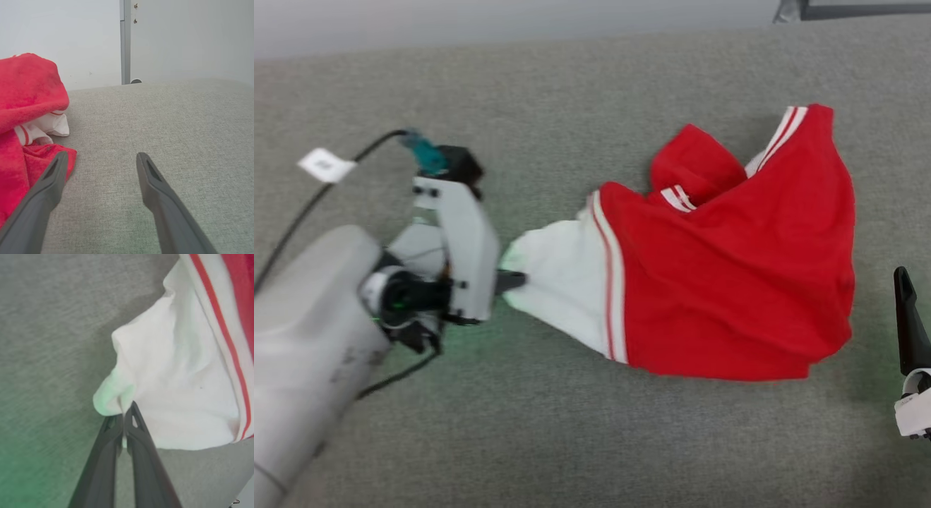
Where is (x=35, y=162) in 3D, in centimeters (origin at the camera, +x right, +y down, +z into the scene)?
(-6.6, 2.6, 11.9)

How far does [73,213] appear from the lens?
142mm

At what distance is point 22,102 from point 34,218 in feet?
0.329

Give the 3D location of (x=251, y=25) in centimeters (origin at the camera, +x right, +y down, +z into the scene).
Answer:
(36.7, -30.0, 55.6)

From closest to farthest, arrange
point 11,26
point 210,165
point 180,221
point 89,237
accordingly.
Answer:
point 180,221 < point 89,237 < point 210,165 < point 11,26

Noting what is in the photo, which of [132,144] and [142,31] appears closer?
[132,144]

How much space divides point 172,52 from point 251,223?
534mm

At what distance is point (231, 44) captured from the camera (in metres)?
0.584

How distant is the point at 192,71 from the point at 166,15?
20.1cm

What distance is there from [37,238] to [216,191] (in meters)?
0.147

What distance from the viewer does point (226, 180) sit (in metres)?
0.169

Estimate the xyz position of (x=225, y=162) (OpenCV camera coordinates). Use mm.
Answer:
(95, 35, 184)

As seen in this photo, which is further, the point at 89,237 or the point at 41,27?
the point at 41,27

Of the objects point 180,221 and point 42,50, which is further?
point 42,50

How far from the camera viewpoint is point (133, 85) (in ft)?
1.088

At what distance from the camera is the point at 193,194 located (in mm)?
157

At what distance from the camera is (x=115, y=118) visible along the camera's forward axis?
0.796 feet

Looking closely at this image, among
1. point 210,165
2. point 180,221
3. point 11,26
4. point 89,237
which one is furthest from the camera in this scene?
point 11,26

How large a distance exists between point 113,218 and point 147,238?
0.095 feet

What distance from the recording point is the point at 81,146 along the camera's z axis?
19.9 cm

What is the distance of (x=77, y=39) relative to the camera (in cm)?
47.0

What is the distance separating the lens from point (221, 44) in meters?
0.580

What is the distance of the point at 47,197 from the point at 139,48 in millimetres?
558
